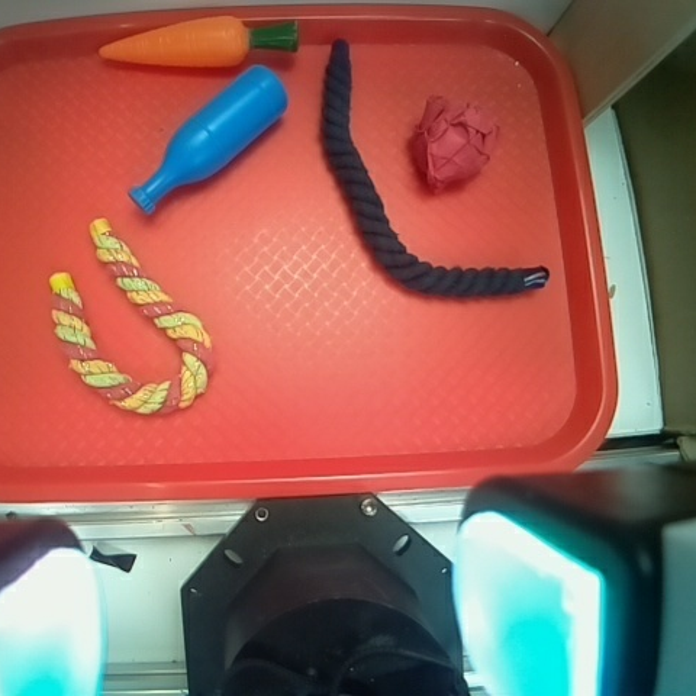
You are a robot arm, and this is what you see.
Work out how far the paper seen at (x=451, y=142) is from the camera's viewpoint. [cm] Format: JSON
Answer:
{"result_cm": 28.4}
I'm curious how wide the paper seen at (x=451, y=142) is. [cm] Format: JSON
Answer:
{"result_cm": 4.8}
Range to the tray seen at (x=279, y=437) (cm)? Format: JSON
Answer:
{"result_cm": 28.5}
